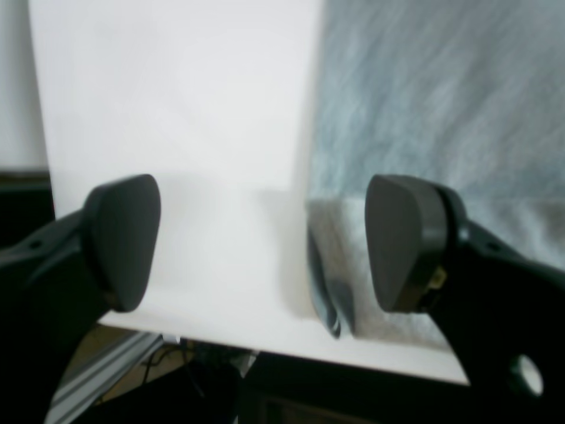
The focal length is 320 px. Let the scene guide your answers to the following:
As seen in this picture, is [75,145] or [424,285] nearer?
[424,285]

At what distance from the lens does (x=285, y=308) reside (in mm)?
237

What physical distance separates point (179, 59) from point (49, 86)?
0.133 meters

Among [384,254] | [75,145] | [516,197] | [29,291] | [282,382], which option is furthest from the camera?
[282,382]

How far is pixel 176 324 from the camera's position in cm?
27.1

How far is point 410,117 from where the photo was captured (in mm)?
194

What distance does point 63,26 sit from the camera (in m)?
0.265

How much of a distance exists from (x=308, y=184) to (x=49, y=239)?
167mm

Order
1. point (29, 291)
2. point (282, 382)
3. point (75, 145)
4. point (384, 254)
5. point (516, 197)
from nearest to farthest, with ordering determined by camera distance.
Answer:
point (29, 291)
point (384, 254)
point (516, 197)
point (75, 145)
point (282, 382)

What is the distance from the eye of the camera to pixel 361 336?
0.659 feet

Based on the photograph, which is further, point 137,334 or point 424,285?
point 137,334

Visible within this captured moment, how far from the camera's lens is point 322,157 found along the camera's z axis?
213mm

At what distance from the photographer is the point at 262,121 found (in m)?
0.224

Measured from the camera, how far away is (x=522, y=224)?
0.182m

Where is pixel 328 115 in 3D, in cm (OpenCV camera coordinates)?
(3.0, -6.2, 20.8)

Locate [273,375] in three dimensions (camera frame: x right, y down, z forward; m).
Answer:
(-0.017, 0.310, 0.603)

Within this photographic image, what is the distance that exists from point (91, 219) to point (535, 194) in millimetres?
212

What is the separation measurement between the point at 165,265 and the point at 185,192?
2.63 inches

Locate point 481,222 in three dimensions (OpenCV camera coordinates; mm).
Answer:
(115, 6, 189)

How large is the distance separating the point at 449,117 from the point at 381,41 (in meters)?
0.061

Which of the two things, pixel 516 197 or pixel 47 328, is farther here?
pixel 516 197

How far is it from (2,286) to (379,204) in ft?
0.289

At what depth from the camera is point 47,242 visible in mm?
68
